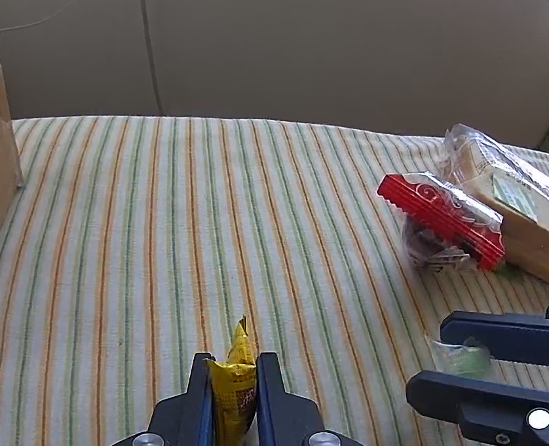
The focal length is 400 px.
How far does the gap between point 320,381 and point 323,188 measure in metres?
0.11

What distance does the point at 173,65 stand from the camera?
1.753ft

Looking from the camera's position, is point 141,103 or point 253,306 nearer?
point 253,306

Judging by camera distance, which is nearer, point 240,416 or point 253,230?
point 240,416

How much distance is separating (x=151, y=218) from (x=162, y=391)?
0.08 metres

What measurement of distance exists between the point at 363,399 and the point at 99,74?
1.796ft

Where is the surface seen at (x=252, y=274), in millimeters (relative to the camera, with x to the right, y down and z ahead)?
(-9, 21, 164)

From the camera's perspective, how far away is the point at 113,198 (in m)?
0.17

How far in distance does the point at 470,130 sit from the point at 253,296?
185 mm

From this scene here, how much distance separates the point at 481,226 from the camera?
14.3 cm

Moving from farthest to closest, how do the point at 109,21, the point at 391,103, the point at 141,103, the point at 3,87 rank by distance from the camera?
the point at 391,103 > the point at 141,103 > the point at 109,21 > the point at 3,87

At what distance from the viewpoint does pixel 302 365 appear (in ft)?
0.46

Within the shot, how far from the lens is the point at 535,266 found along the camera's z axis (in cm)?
19.8

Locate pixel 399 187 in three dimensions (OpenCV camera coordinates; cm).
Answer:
(5.0, -1.5, 15.7)

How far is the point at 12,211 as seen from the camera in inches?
6.24

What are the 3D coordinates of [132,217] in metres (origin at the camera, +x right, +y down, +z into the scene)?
(-0.062, -0.003, 0.170)

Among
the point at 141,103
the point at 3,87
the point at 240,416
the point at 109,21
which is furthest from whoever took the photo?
the point at 141,103

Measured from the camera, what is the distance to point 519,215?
0.620ft

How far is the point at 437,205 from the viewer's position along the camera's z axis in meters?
0.15

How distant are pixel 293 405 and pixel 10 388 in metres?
0.10

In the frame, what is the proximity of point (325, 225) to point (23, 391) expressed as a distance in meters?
0.15

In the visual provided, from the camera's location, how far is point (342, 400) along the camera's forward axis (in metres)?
0.13
